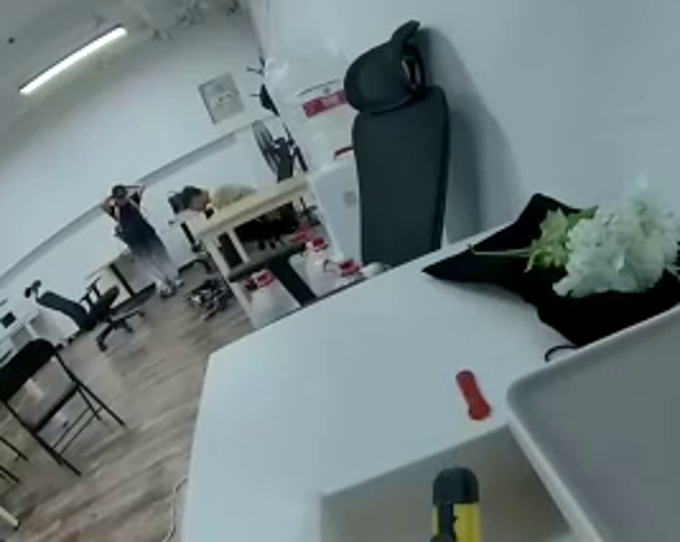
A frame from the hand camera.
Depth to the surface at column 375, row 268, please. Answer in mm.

Along the camera's viewing axis, the surface at column 375, row 268 is 976 millimetres out.

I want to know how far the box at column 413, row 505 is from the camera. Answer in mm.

The distance from the camera to the box at column 413, row 505 is 180 millimetres.

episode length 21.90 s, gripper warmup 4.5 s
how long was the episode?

21.90 s

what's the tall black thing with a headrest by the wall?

an office chair

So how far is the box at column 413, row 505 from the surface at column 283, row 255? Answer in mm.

The segment joining the box at column 413, row 505 and the surface at column 283, row 255 has a length of 1013 millimetres.

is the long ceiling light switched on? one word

yes

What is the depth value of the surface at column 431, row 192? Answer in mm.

Relative to the camera, the surface at column 431, row 192 sits at a depth of 770 millimetres.

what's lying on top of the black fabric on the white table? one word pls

flower

